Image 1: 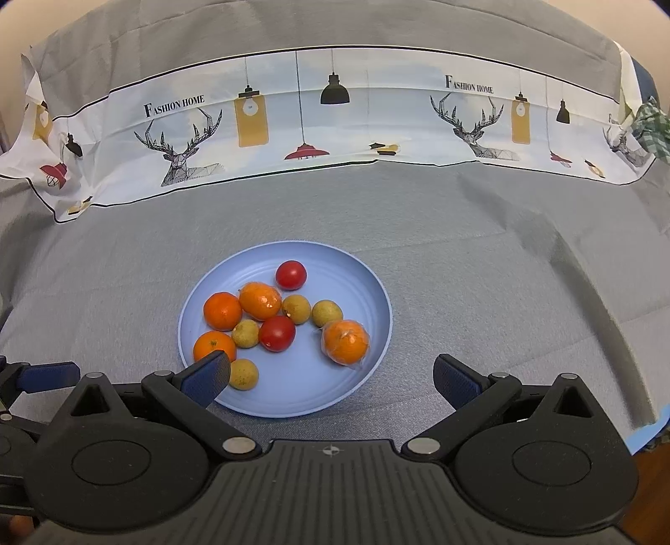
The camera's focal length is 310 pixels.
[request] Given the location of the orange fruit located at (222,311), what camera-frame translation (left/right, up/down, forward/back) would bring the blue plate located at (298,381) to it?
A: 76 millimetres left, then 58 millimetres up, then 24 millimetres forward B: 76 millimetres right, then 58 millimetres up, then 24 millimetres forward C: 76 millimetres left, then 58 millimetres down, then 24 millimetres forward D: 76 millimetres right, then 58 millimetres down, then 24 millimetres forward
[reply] A: 76 millimetres left, then 58 millimetres up, then 24 millimetres forward
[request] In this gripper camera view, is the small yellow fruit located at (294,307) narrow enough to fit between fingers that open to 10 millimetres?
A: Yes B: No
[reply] B: No
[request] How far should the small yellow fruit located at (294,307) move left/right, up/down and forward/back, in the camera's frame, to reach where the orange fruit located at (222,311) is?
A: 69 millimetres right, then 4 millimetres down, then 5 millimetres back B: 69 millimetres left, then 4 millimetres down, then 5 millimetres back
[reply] B: 69 millimetres left, then 4 millimetres down, then 5 millimetres back
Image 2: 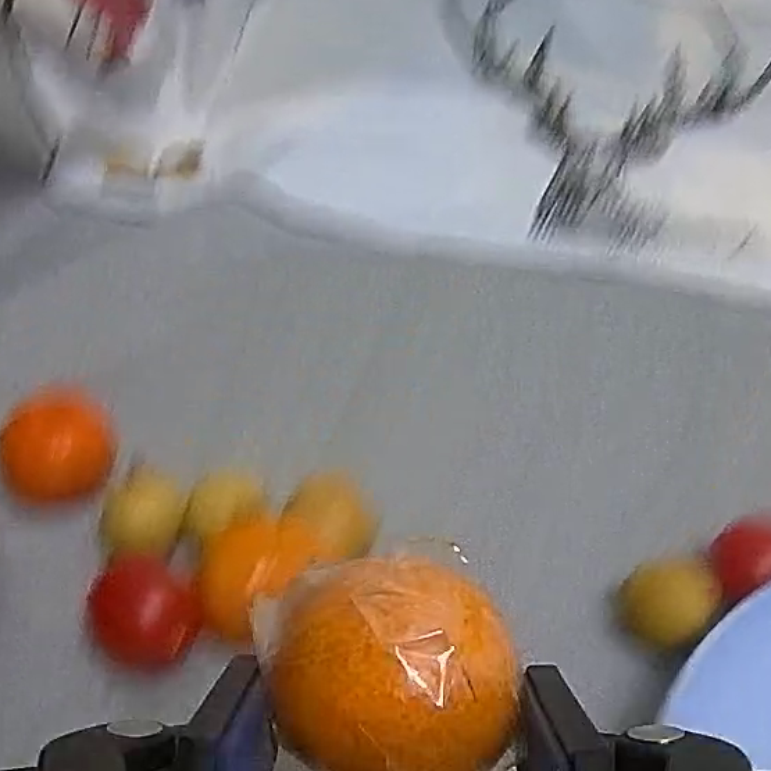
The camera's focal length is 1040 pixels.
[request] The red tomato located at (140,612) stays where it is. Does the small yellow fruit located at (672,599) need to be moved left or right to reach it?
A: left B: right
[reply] A: left
